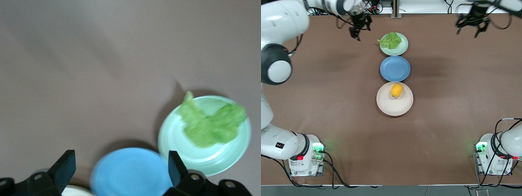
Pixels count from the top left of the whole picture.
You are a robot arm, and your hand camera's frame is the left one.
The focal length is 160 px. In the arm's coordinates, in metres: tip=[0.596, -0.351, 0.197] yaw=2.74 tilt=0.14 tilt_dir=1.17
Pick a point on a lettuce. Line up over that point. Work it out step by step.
Lettuce: at (208, 124)
Spot straight below the gripper: (126, 107)
Error right in the image: about 0.179 m
Error up in the image: about -0.038 m
Image right, in the arm's axes = (cos(yaw), sin(yaw)) = (cos(2.74), sin(2.74)) = (-0.920, 0.391)
Image up, in the arm's axes = (-sin(yaw), cos(yaw)) = (-0.391, -0.920)
Move = error right * image right + error up * image up = 0.179 * (-0.920, 0.391) + (-0.038) * (-0.391, -0.920) = (-0.150, 0.105) m
Target = tip + move = (0.596, -0.351) + (-0.150, 0.105) = (0.446, -0.246) m
Distance to move = sqrt((-0.150)^2 + 0.105^2) = 0.183 m
Lined up before the move (within 0.02 m)? 0.183 >= 0.02, so no
